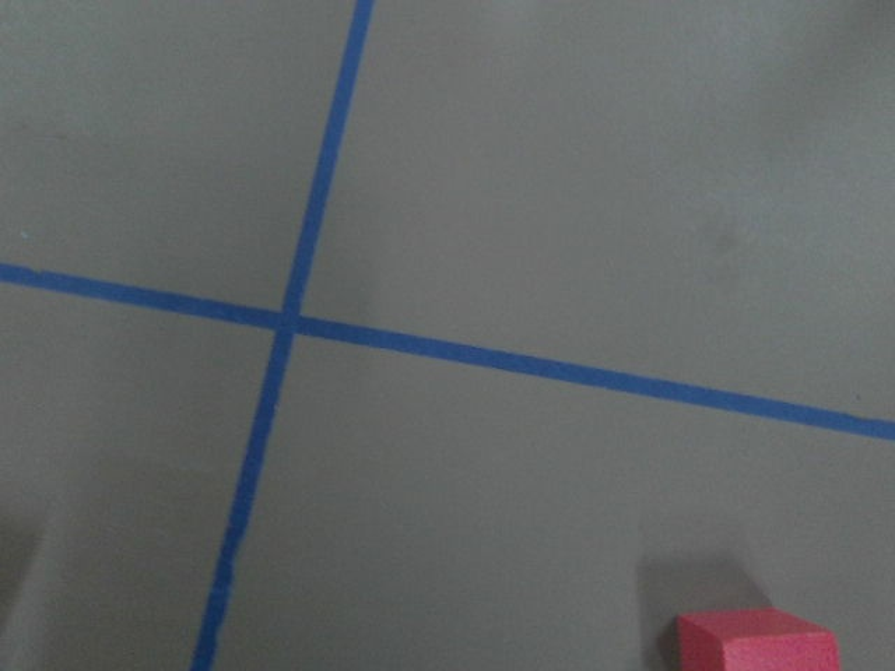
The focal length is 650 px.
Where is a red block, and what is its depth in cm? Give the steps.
Location: (765, 639)
Opposite edges: (680, 639), (835, 639)
Apparent size = 835 − 680 = 155 px
True size ≈ 6.7 cm
Depth = focal length × true size ÷ apparent size = 650 × 6.7 ÷ 155 = 28.1 cm
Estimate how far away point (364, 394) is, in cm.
33.5
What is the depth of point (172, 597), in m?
0.315
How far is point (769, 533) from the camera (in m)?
0.332
